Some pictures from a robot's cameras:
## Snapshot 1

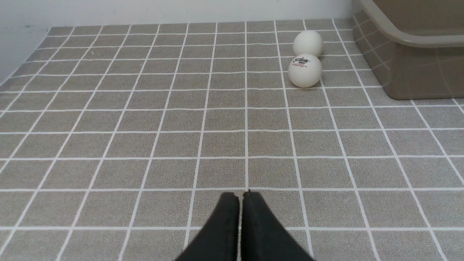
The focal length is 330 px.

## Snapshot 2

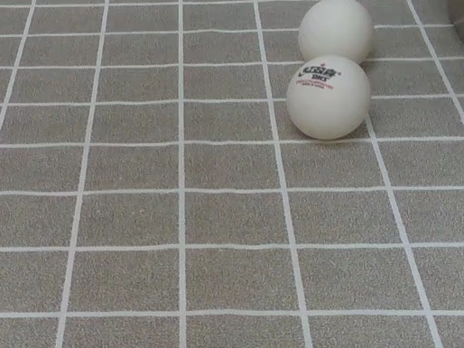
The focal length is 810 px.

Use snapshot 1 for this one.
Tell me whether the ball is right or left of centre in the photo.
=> right
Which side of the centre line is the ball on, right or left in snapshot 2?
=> right
